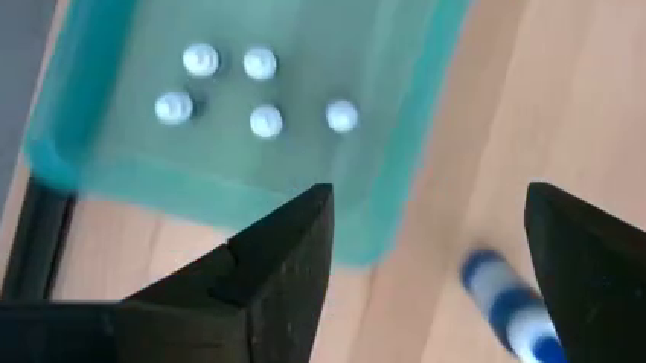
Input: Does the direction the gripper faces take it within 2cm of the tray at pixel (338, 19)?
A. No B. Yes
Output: A.
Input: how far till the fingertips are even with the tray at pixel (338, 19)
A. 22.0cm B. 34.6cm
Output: A.
